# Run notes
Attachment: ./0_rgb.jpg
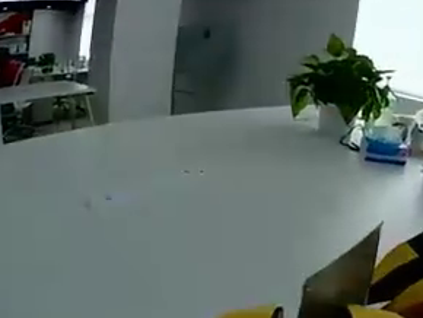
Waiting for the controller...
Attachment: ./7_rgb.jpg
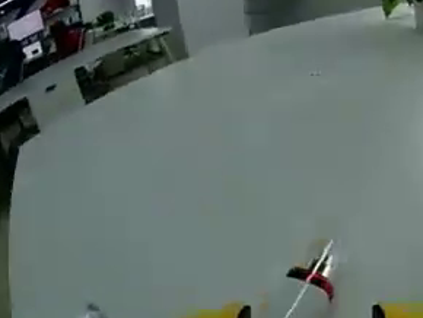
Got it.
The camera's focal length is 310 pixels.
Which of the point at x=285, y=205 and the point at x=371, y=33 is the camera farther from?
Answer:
the point at x=371, y=33
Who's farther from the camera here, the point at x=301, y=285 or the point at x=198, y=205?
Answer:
the point at x=198, y=205
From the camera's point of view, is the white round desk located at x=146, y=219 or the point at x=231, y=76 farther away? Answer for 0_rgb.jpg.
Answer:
the point at x=231, y=76
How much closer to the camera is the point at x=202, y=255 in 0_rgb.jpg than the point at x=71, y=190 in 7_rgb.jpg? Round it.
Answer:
0.1 m
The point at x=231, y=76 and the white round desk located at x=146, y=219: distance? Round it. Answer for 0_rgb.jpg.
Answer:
2.8 m
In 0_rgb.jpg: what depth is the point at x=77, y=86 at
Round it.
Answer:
2.4 m
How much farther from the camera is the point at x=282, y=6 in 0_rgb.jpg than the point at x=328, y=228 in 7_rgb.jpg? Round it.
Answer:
2.3 m
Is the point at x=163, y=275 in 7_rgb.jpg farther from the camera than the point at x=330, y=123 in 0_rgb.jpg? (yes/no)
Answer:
no
